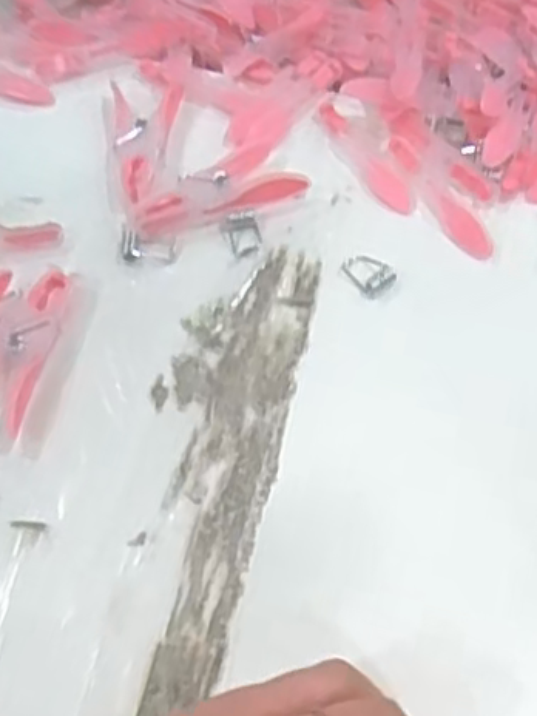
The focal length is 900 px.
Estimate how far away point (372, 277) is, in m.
0.39
